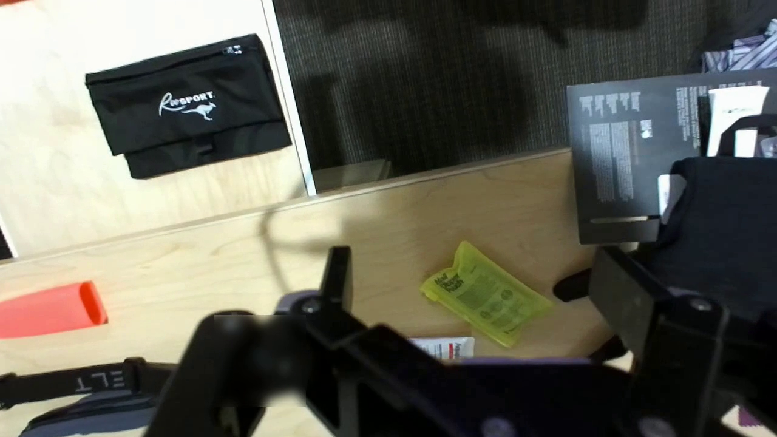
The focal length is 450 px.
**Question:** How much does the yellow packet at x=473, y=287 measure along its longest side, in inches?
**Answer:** 3.2 in

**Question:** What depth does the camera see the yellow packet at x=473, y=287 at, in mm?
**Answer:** 371 mm

